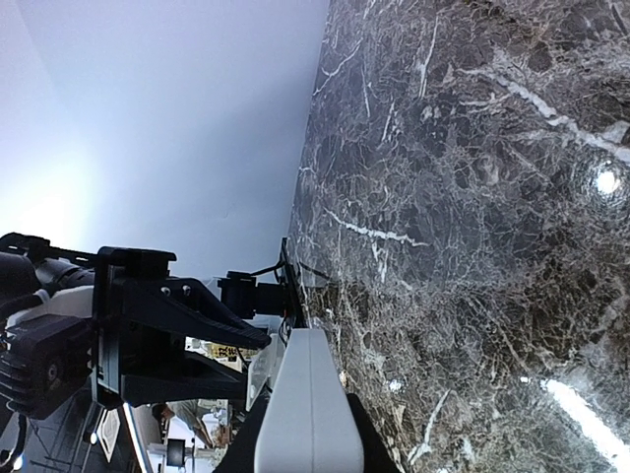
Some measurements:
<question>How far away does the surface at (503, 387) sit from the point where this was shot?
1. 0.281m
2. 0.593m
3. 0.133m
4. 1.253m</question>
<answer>3</answer>
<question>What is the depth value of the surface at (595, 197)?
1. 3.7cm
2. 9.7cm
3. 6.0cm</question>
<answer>2</answer>
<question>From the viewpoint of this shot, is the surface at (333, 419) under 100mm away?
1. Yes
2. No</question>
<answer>1</answer>
